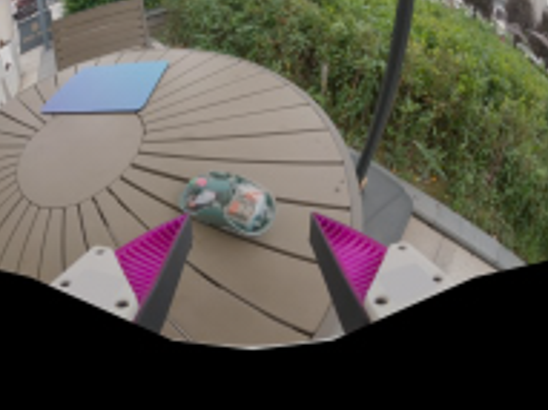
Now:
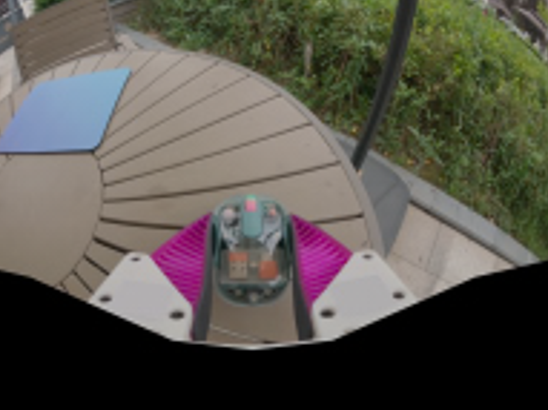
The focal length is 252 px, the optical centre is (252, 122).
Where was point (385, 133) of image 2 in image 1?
[394, 150]
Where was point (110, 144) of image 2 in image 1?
[152, 108]
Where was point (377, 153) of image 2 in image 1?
[384, 167]
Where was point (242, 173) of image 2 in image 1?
[253, 129]
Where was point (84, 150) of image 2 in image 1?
[129, 111]
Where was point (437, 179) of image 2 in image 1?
[443, 196]
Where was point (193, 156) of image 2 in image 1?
[217, 117]
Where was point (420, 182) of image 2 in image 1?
[424, 196]
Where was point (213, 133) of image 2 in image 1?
[234, 105]
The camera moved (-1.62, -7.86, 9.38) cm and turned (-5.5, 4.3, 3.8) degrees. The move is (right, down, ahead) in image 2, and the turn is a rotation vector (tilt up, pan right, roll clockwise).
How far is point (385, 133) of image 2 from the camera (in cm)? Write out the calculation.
Same point in image 1: (394, 150)
Lens distortion: too large to triangulate
Depth ≈ 126.1 cm
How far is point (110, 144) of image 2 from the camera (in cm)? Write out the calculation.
Same point in image 1: (152, 108)
Lens distortion: too large to triangulate
Depth ≈ 29.3 cm
